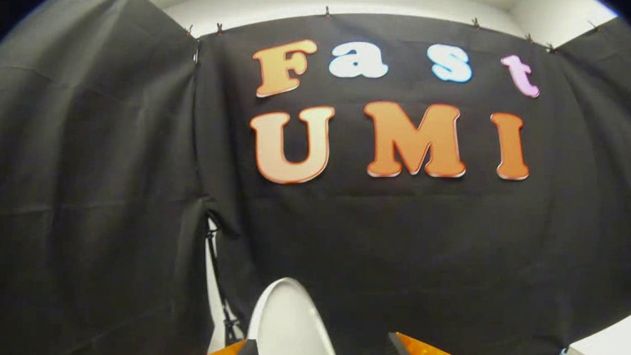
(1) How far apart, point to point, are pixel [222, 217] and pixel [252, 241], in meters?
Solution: 0.170m
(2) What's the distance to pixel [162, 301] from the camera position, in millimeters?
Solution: 782mm
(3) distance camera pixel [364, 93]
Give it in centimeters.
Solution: 100.5cm
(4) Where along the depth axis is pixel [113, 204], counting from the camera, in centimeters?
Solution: 68.6cm
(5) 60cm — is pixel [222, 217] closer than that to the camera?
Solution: nope
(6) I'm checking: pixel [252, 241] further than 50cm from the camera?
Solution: yep
